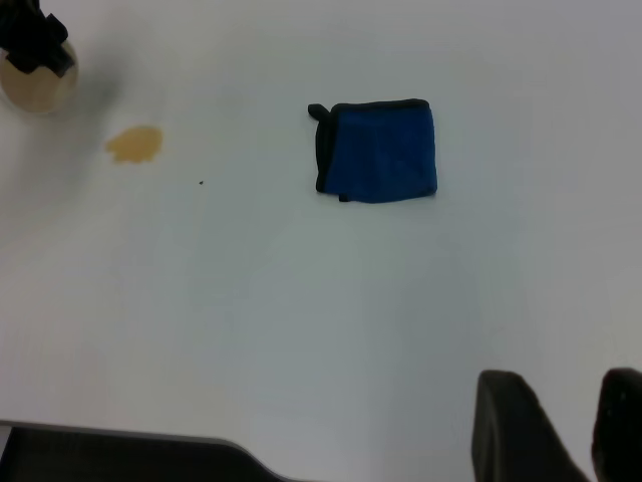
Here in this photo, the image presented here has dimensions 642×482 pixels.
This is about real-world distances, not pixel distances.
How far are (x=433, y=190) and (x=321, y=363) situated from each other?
19.2 cm

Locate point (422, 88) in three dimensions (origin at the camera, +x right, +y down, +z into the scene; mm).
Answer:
(112, -164, 639)

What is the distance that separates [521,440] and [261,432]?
40.3 centimetres

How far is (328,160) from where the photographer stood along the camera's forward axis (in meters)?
0.587

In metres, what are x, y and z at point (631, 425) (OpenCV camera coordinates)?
(0.059, 0.034, 0.116)

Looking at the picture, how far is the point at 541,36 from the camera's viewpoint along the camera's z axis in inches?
26.40

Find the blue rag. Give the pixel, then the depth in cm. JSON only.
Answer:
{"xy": [380, 150], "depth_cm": 58.8}

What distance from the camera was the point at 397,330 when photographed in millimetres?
510

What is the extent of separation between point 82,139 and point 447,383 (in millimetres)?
426

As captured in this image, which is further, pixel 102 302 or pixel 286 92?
pixel 286 92

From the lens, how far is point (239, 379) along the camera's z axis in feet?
1.624

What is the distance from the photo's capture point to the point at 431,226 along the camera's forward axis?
55.7 cm

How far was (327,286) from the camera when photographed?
532mm

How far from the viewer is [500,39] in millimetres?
670

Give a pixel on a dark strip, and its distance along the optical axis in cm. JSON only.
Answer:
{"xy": [120, 453], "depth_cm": 47.5}

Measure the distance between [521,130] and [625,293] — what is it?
0.188 meters

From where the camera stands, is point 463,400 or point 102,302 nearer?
point 463,400

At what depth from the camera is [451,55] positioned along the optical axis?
2.168 ft
